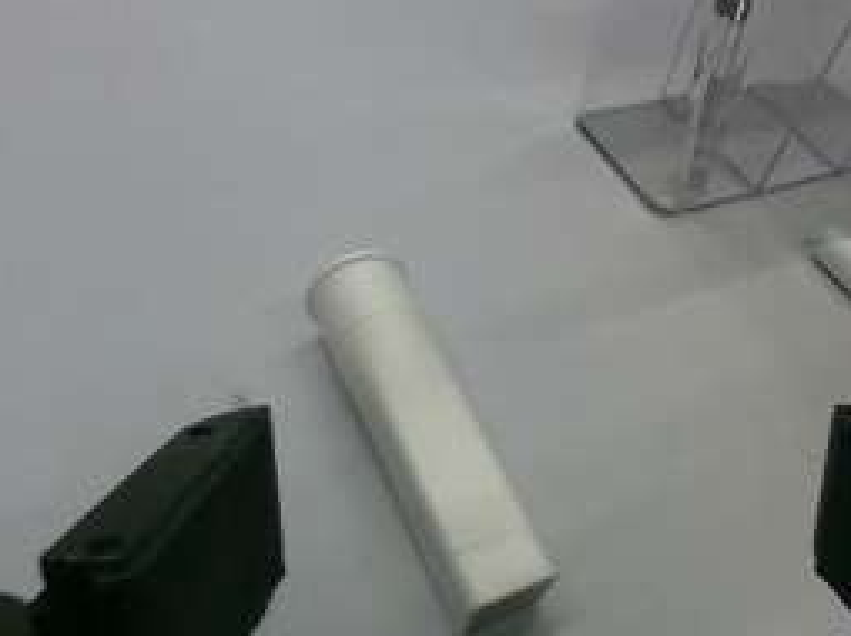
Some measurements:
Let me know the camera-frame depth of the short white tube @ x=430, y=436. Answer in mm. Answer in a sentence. The z-distance from the camera to the short white tube @ x=430, y=436 is 153 millimetres.
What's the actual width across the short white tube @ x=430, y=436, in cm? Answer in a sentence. The true width of the short white tube @ x=430, y=436 is 2 centimetres.
